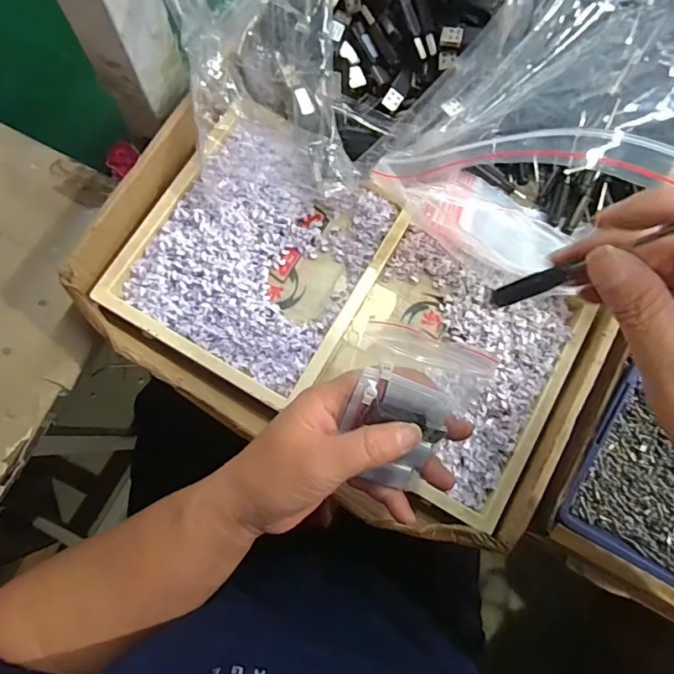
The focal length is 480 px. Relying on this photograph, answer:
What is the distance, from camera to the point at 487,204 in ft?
1.228

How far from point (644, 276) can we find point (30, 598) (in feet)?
1.123

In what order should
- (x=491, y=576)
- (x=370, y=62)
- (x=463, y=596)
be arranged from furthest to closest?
(x=491, y=576) → (x=463, y=596) → (x=370, y=62)

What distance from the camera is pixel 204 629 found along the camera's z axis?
270mm

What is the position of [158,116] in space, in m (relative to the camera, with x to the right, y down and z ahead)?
(-0.127, -0.156, 0.340)

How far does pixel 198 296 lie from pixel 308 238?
0.314ft

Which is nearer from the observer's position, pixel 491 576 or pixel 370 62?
pixel 370 62

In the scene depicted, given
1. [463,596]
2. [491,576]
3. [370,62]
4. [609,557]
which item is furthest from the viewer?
[491,576]

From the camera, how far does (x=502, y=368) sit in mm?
360

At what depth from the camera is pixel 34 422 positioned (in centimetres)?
34.8

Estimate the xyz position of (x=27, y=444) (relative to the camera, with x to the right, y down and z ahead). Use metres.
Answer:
(-0.226, 0.079, 0.349)

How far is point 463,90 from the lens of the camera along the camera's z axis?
0.338 metres

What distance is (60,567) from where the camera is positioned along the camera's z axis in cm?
27.4

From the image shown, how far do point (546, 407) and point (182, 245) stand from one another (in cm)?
29.0

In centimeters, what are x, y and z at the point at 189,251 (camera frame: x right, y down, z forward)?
(-10.8, -6.2, 34.9)

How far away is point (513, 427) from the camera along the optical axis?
0.346 meters

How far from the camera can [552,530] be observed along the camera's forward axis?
0.304 m

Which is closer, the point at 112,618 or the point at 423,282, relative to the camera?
the point at 112,618

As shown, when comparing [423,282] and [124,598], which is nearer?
[124,598]

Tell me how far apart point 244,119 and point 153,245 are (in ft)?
0.402

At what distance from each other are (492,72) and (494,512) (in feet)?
1.004

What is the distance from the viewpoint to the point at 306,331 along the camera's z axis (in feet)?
1.183

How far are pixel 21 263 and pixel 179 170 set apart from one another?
14.6 centimetres
